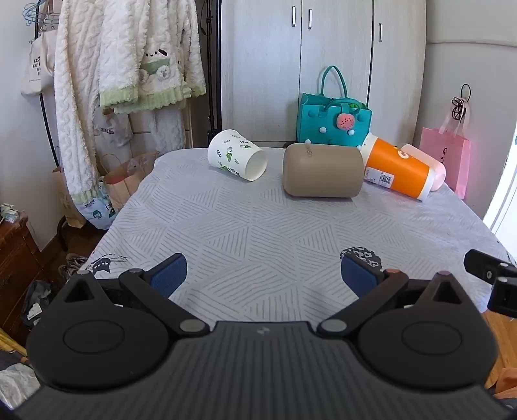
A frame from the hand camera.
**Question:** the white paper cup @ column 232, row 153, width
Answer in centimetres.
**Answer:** 5.9 centimetres

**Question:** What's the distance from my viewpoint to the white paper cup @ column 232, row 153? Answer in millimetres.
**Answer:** 364 millimetres

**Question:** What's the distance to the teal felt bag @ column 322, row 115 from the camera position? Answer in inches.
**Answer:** 33.9 inches

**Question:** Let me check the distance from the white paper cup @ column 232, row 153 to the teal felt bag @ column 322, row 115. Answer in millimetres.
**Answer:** 622 millimetres

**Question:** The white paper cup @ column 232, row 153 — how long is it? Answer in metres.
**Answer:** 0.099 metres

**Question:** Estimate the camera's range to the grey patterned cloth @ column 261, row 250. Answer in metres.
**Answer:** 0.251 metres

